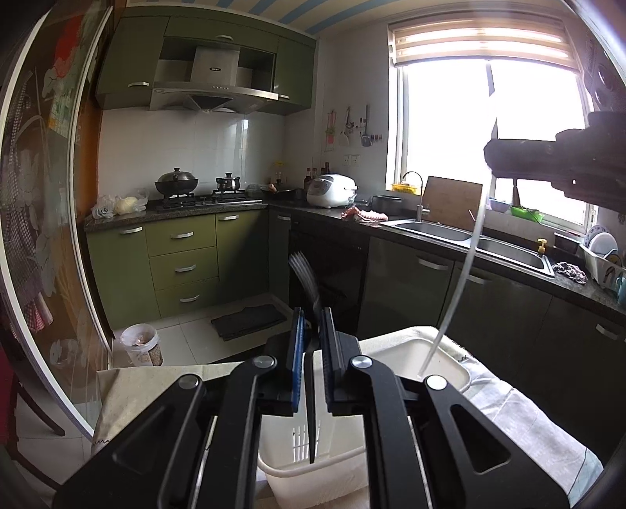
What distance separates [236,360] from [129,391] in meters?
1.10

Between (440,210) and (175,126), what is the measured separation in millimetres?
2018

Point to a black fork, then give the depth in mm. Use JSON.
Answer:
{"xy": [306, 281], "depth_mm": 128}

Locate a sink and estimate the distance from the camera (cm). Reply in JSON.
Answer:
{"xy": [450, 231], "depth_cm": 113.5}

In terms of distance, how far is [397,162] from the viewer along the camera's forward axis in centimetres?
153.6

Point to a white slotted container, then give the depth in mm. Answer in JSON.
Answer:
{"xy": [398, 356], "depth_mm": 365}

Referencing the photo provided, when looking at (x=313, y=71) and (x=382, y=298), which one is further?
(x=313, y=71)

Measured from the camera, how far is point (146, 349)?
0.97 meters

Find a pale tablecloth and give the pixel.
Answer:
(509, 423)

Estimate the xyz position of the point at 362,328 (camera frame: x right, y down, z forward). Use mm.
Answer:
(266, 367, 1179)

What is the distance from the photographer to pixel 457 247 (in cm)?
77.6

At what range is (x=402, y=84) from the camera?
1341mm

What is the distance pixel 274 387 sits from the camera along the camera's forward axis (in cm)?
6.9

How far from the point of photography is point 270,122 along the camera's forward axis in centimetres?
203.1

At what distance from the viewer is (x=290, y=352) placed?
8.5 cm

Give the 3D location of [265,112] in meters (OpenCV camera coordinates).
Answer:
(-0.428, -1.358, 1.948)

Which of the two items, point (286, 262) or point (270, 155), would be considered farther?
point (270, 155)

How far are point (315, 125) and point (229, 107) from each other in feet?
2.47

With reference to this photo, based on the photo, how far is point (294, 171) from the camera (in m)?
2.08

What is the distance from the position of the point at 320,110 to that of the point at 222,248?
1403mm

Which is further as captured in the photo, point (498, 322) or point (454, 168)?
point (454, 168)
